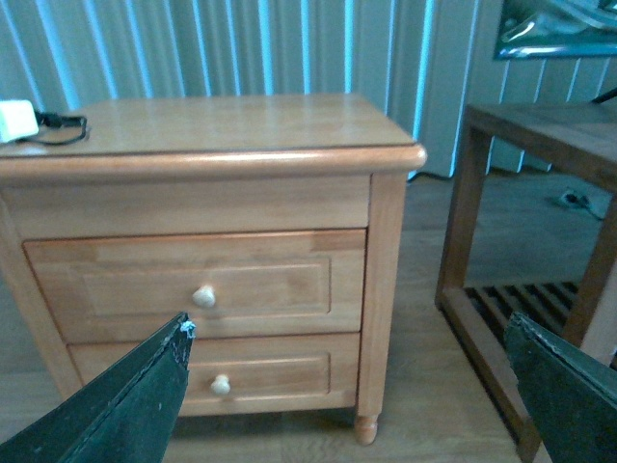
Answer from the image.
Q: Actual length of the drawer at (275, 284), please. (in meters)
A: 0.372 meters
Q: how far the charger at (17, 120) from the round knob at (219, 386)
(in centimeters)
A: 38.4 centimeters
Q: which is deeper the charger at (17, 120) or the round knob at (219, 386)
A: The round knob
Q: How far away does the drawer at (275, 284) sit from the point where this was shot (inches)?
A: 17.6 inches
